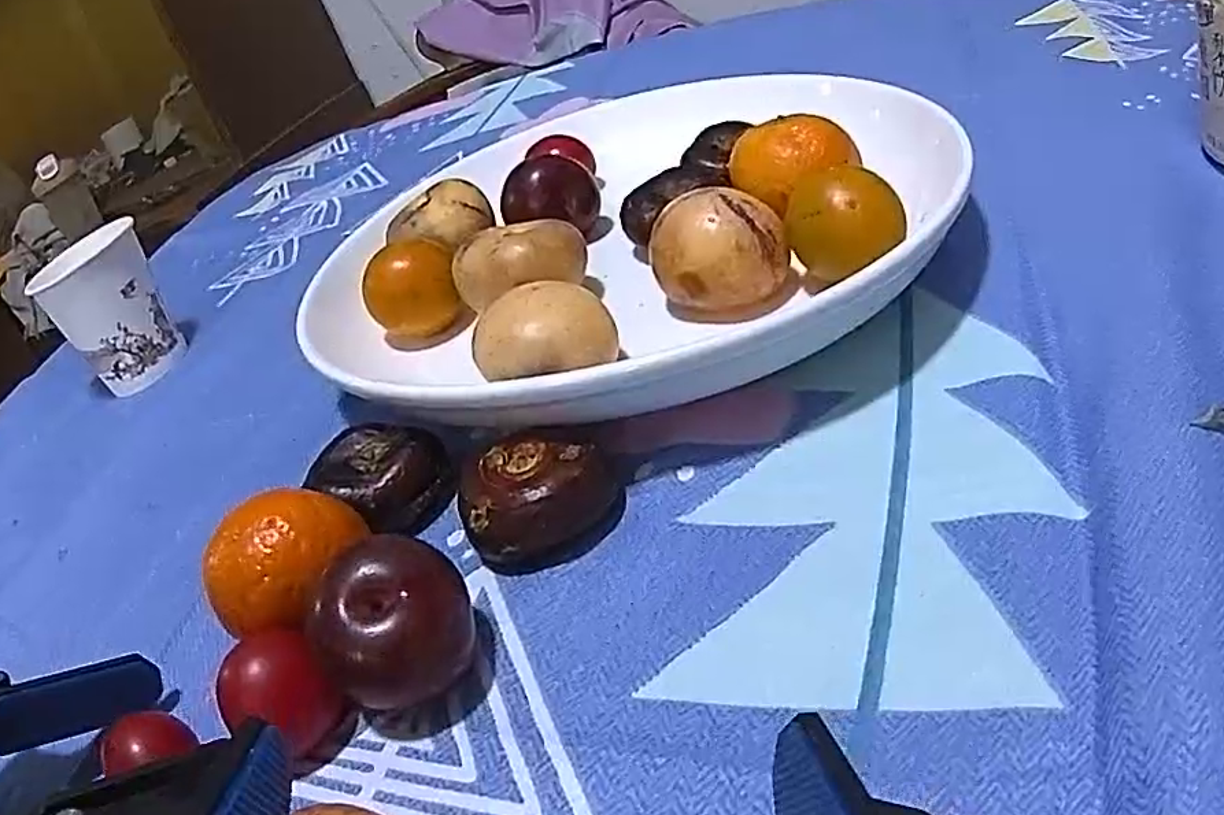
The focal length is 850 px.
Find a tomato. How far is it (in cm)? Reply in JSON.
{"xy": [274, 680], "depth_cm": 18.4}
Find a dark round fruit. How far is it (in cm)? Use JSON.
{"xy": [389, 475], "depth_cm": 24.1}
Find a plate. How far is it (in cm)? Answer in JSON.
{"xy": [908, 136], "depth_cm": 27.6}
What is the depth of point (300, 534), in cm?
20.1
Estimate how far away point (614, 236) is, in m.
0.331
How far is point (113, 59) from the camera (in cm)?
115.8
